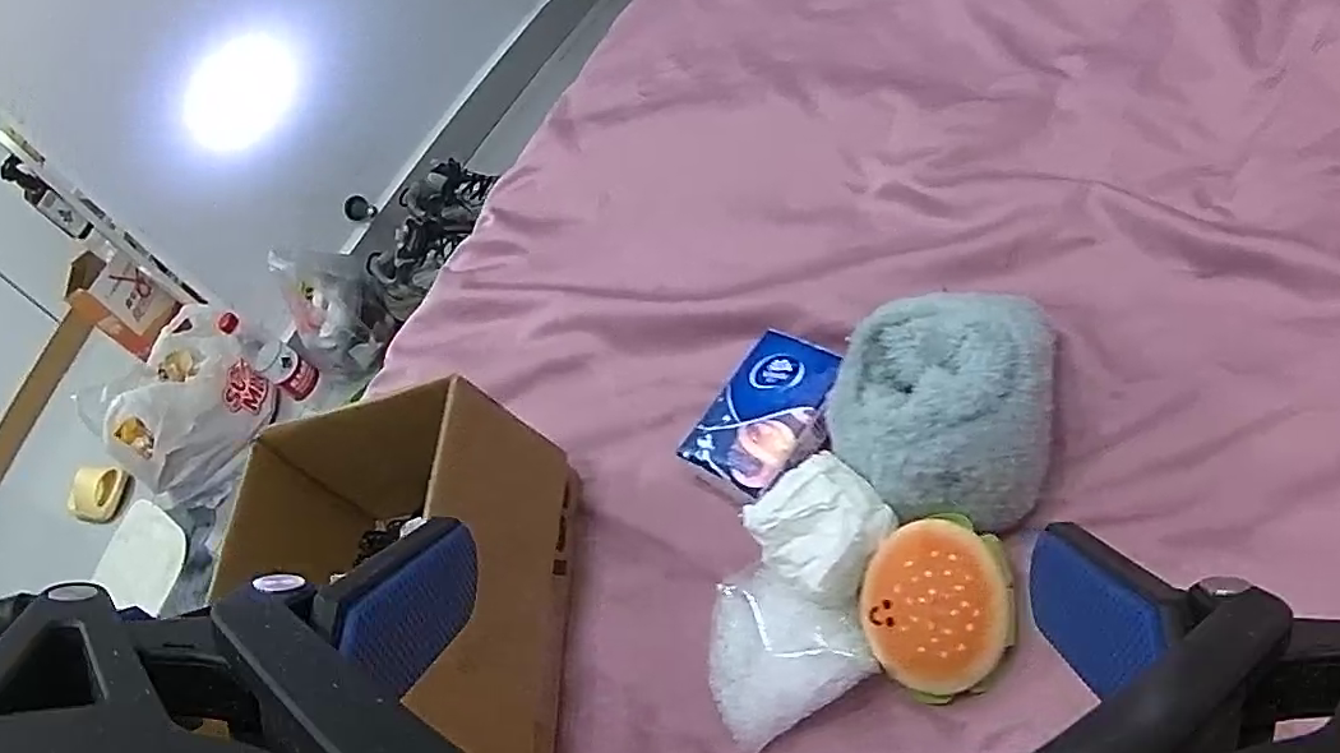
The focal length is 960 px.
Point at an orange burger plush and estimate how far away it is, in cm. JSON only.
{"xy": [934, 609], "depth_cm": 29.1}
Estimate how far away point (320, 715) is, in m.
0.065
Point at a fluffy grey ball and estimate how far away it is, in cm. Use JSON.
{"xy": [947, 411], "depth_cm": 30.5}
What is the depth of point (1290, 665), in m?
0.078
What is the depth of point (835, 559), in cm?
30.3
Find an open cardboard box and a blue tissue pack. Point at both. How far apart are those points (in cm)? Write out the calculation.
Open cardboard box: at (494, 481), depth ≈ 38.2 cm
Blue tissue pack: at (762, 411), depth ≈ 39.6 cm
Offset in the image plane ≈ 11.5 cm
Depth offset = 39.6 − 38.2 = 1.4 cm
Total distance = √(offset in the image plane² + depth offset²) = √(11.5² + 1.4²) = 11.6 cm
